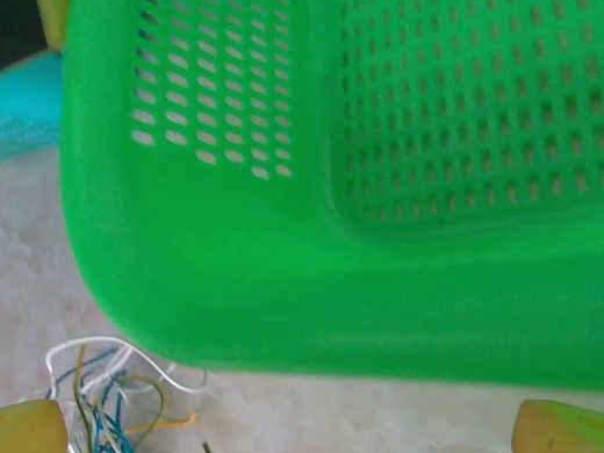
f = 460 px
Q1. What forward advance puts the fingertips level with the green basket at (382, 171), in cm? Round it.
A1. 10 cm

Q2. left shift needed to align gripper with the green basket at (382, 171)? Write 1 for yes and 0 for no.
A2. 0

